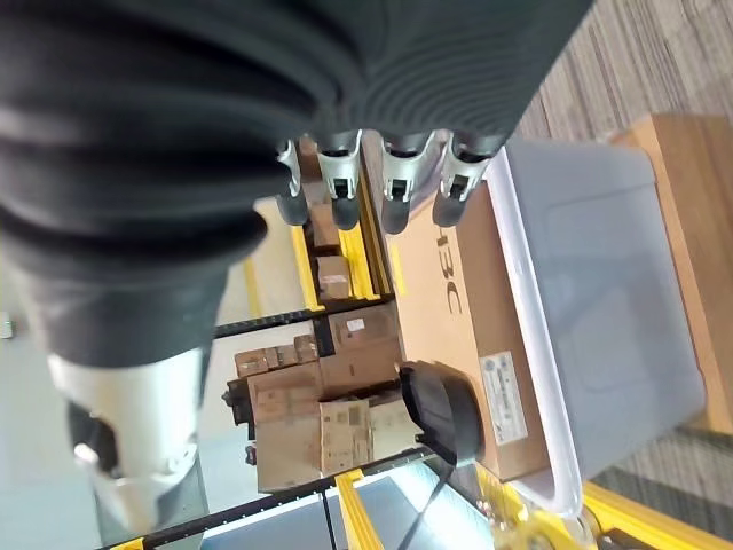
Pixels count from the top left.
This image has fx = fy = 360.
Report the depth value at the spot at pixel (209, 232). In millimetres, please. 61 mm
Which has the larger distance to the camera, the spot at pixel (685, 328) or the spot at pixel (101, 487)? the spot at pixel (685, 328)
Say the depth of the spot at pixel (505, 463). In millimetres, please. 483 mm
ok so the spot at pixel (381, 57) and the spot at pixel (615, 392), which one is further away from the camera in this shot the spot at pixel (615, 392)
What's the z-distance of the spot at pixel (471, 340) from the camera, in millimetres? 503 mm
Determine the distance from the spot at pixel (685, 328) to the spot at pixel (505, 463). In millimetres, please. 353 mm
